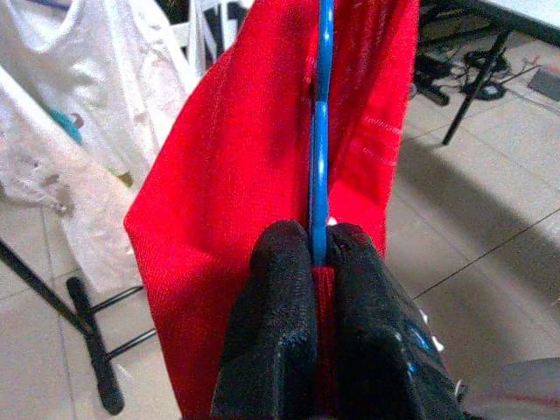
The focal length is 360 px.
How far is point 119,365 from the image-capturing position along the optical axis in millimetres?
842

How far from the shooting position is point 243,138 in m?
0.12

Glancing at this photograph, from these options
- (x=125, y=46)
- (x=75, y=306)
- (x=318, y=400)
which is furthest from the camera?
(x=75, y=306)

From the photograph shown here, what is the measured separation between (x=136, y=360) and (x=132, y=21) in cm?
75.7

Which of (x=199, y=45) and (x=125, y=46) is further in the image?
(x=199, y=45)

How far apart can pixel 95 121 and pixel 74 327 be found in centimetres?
53.7

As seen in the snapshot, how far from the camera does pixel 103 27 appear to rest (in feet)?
1.33

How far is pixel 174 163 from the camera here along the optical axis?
0.14 meters

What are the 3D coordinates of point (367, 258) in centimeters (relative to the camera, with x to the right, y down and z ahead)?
(1.8, 1.0, 7.5)

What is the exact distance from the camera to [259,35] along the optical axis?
12.3cm

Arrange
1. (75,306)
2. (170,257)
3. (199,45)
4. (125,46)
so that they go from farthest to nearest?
(75,306) → (199,45) → (125,46) → (170,257)

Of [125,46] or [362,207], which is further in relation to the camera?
[125,46]

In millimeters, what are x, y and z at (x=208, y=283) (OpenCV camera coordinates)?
(-23, 22, 108)

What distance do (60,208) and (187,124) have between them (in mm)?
432

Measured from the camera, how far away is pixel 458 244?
1.16 meters

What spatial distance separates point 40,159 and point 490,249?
1220mm

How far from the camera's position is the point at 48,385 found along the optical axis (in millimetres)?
817

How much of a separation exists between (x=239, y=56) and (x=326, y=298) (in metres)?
0.09

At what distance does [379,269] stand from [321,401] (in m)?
0.03

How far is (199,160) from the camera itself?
0.14 meters

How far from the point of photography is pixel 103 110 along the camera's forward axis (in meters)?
0.48

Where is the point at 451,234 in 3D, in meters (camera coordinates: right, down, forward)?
(0.568, 0.082, 1.185)

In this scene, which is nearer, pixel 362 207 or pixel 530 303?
pixel 362 207
